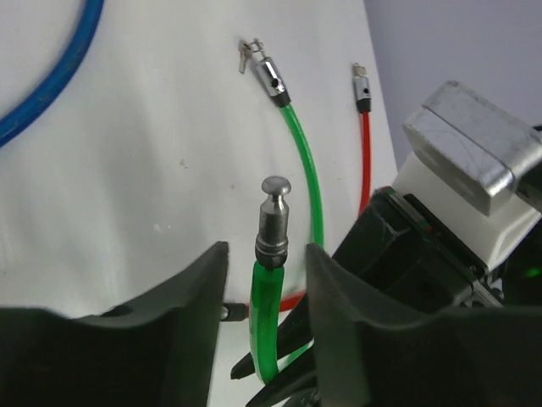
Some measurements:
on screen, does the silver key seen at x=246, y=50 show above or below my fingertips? Above.
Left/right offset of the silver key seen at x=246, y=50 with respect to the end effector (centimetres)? Left: 2.7 centimetres.
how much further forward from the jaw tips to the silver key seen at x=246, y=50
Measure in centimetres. Around 29.8 centimetres.
